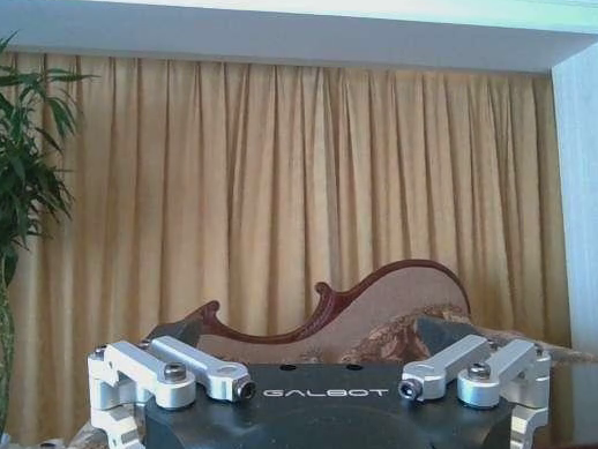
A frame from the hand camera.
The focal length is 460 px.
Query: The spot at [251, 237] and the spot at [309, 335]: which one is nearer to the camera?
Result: The spot at [309, 335].
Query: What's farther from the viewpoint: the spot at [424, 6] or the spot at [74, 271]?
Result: The spot at [74, 271].
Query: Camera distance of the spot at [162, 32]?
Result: 2.35 metres.
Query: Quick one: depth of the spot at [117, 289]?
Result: 2.68 metres.
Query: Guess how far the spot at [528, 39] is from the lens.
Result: 2.50 metres.
